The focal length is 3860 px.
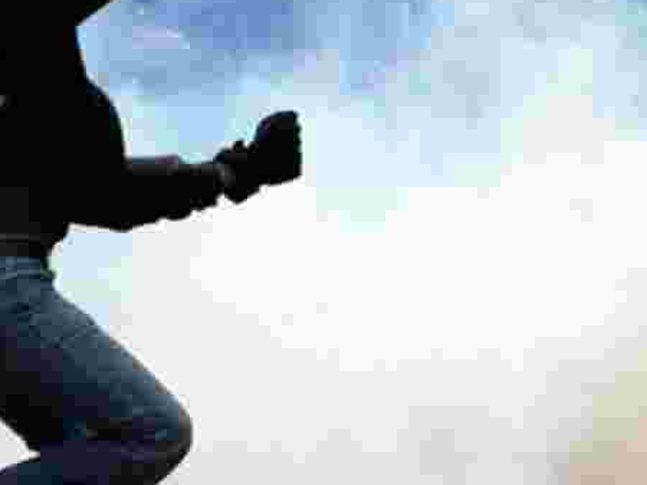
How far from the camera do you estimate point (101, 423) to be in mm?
6531

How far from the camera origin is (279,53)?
42.9 feet

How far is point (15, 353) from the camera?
21.4 feet

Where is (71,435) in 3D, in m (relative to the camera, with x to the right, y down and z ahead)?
(-0.43, 0.33, 6.56)

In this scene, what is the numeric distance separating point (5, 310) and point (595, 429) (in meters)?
3.28

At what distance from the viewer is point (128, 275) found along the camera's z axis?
32.8 feet

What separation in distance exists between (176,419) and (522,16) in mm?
5339

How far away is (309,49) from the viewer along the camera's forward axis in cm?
1294

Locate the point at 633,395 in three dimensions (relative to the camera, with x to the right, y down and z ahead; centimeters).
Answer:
(77, 38, 964)

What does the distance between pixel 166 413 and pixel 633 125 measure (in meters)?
4.26

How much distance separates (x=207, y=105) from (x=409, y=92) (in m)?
1.00

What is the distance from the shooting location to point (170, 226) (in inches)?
393

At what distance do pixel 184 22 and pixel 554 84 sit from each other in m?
2.98

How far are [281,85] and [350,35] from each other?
53 cm

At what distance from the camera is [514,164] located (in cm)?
1035

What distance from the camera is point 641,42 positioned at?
1184 centimetres

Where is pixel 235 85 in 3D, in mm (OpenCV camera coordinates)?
(-286, -507, 12477)

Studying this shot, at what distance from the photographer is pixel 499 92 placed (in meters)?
11.1
